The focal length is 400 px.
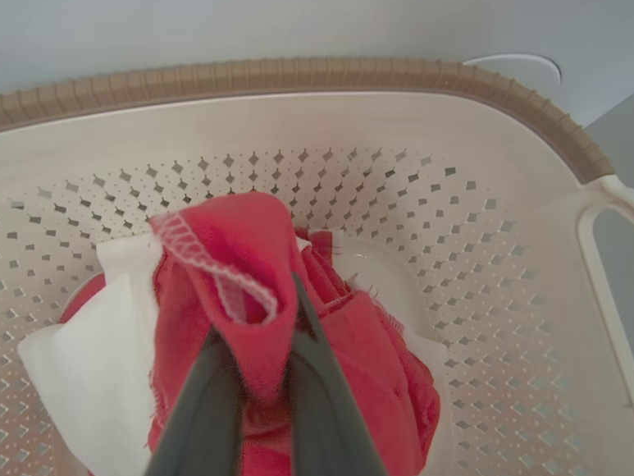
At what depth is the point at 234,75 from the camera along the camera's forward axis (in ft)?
0.588

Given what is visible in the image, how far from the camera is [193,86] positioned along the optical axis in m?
0.178

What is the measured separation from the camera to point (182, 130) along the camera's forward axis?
0.196 meters

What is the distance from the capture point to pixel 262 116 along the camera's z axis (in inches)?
7.92

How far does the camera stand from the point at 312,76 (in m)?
0.186

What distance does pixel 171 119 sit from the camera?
0.189 meters
